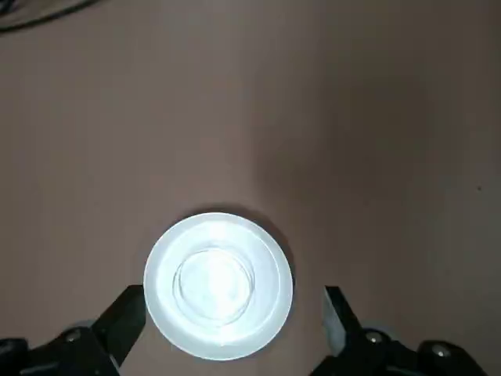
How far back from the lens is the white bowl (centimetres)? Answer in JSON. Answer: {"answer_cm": 38.9}
